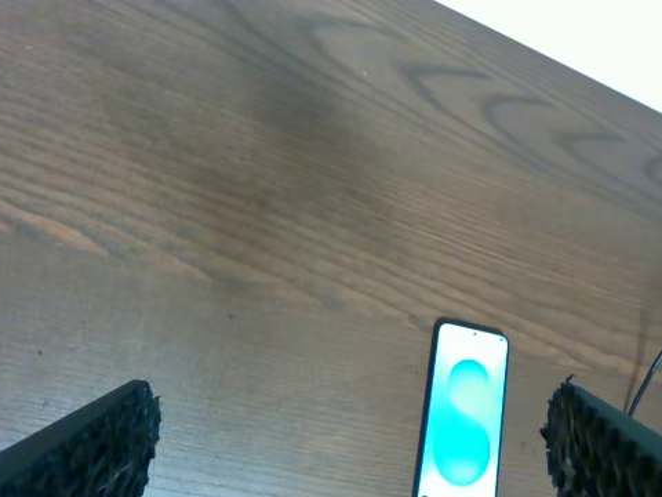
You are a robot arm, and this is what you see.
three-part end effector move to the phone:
Right by 8.9 centimeters / down by 22.7 centimeters / forward by 20.6 centimeters.
